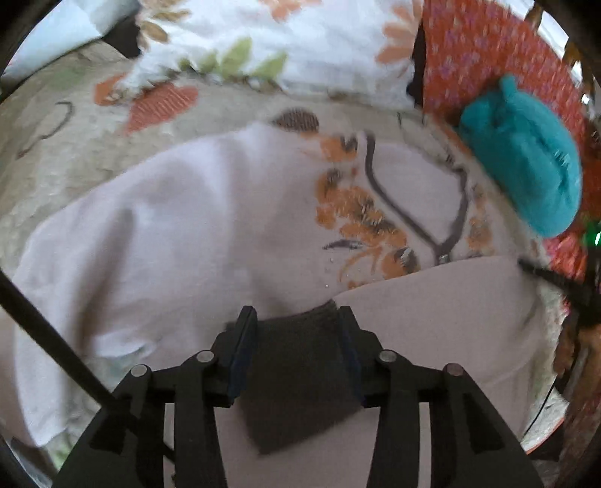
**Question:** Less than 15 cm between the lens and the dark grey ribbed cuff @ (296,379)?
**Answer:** yes

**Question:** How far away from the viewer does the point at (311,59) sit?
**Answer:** roughly 20.5 cm

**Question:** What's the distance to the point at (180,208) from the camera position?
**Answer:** roughly 15.0 cm

